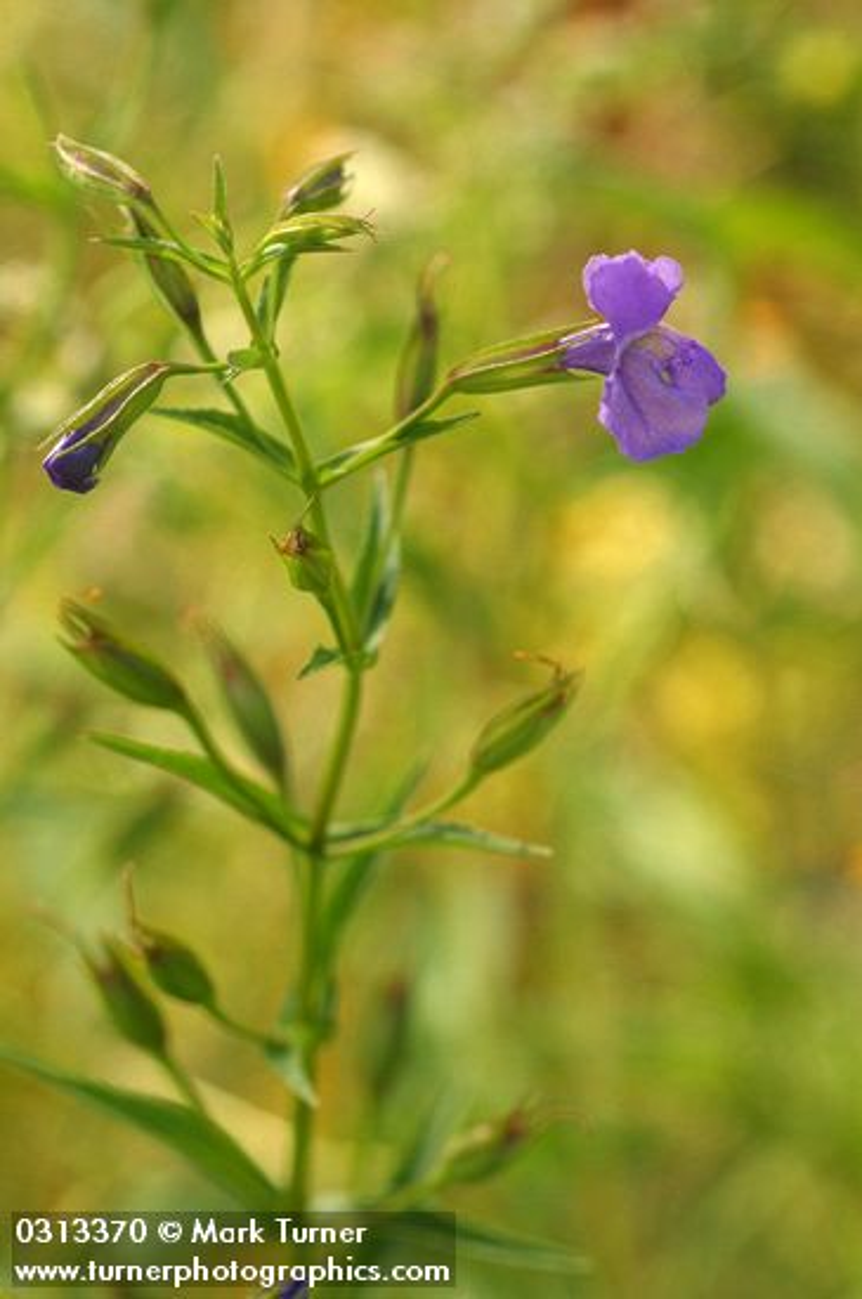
How far into the scene is the narrow green leaf at 209,780, counting from the camera?
a: 72.4 centimetres
b: 33.1 centimetres
b

Give me the width of the seed capsule at 523,723, please.
0.6 centimetres

Could you tell me the width of the purple flower at 643,357?
a: 12.7 centimetres
b: 6.2 centimetres
c: 3.0 centimetres
d: 1.5 centimetres
d

The seed capsule at 523,723 — how long is it?
a: 6.1 centimetres
b: 3.2 centimetres
c: 1.7 centimetres
c

